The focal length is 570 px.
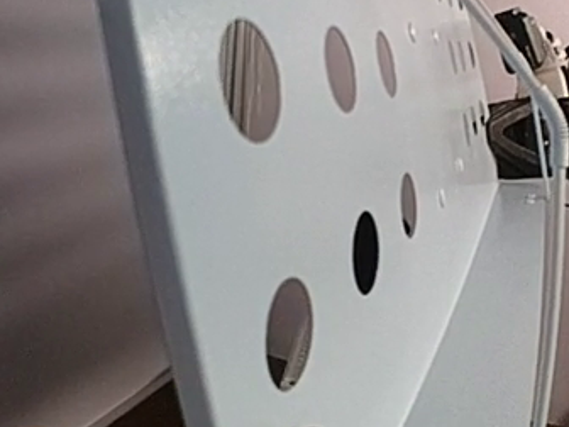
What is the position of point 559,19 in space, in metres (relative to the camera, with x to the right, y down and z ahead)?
(0.419, -0.282, 0.758)

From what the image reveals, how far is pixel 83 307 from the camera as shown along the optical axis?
29.19 inches

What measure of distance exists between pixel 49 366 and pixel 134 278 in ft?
0.65

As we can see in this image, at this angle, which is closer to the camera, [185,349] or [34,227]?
[185,349]

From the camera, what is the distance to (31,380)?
0.66 meters

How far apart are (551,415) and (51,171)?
883mm

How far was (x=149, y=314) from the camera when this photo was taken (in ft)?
2.91

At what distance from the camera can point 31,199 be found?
2.048 feet

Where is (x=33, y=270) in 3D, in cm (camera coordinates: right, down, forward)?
(-30.4, 7.3, 64.5)

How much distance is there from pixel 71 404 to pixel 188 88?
78.5 cm

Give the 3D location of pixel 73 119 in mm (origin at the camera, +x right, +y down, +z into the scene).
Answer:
(-260, -114, 663)

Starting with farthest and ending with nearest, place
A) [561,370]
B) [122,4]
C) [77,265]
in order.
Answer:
[561,370] → [77,265] → [122,4]

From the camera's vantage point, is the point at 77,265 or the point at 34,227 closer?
the point at 34,227

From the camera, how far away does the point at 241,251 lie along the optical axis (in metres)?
0.08

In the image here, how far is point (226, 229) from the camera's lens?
0.244 ft

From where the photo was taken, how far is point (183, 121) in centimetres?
6.7

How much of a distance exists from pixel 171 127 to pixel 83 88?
667 millimetres

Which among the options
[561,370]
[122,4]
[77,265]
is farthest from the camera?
[561,370]

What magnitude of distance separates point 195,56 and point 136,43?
1.0 centimetres

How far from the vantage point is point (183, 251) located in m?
0.07

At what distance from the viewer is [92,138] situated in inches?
27.65

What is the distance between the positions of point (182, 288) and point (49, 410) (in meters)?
0.75
